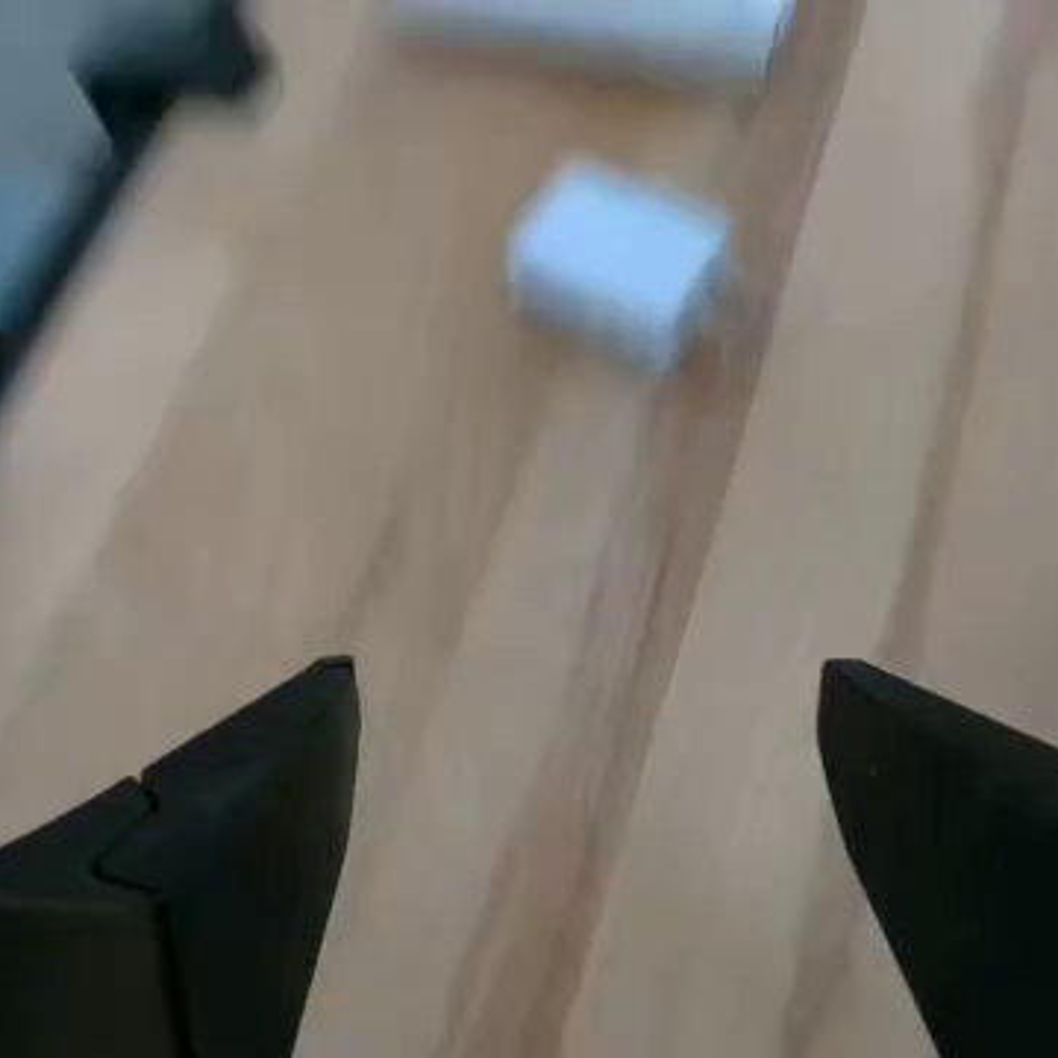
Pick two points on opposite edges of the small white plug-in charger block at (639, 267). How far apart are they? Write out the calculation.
Real size ≈ 5.0 cm
Endpoints: (524, 215), (711, 300)
Size in pixels = √((711 - 524)² + (300 - 215)²) = 205 px
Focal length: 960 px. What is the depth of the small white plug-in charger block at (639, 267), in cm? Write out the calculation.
Distance from the camera = focal length × real size / size in pixels = 960 × 5.0 / 205 = 23.4 cm
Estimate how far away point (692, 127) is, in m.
0.263
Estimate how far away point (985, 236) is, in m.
0.239
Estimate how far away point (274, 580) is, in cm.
22.5
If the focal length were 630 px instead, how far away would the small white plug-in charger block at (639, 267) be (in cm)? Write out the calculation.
Distance from the camera = focal length × real size / size in pixels = 630 × 5.0 / 205 = 15.4 cm
